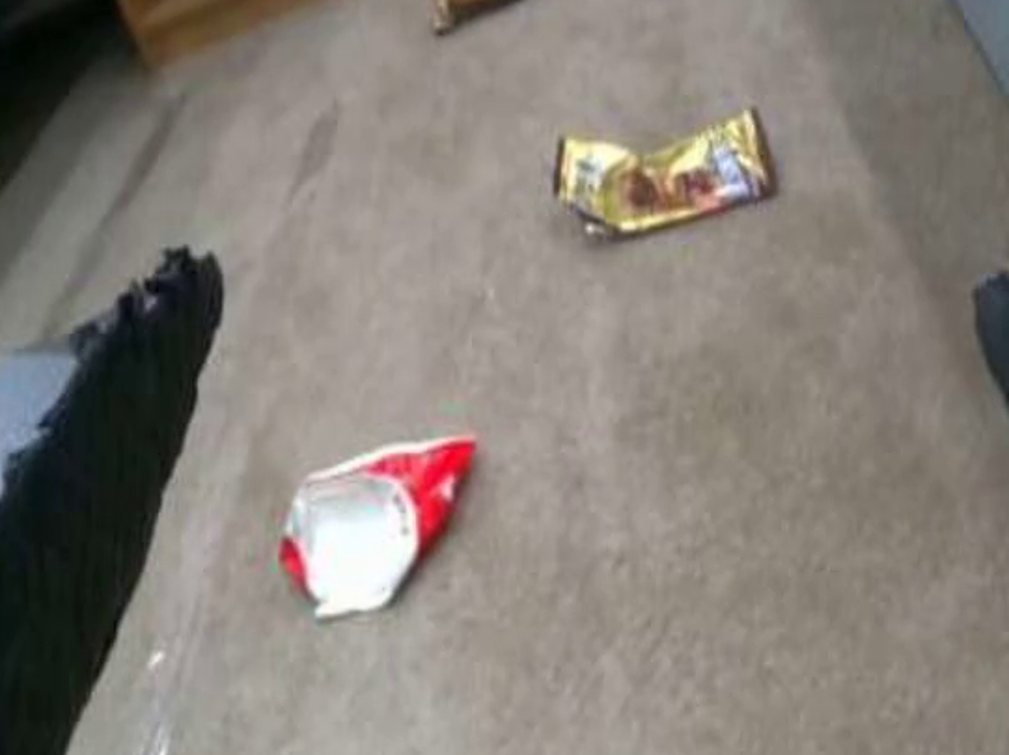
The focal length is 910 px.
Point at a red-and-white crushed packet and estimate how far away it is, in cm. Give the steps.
Location: (370, 515)
Opposite edges: (281, 565), (454, 500)
Span in pixels = sqrt((454 - 281)**2 + (565 - 500)**2) = 185 px
Actual span ~ 14.2 cm
Distance = focal length * actual span / span in pixels = 910 * 14.2 / 185 = 69.8 cm
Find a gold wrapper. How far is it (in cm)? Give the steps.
Location: (620, 189)
Opposite edges: (557, 192), (771, 159)
Span in pixels = sqrt((771 - 557)**2 + (192 - 159)**2) = 217 px
Actual span ~ 19.6 cm
Distance = focal length * actual span / span in pixels = 910 * 19.6 / 217 = 82.2 cm
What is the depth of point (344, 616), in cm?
67.8
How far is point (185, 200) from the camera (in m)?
1.24
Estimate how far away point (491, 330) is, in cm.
83.3
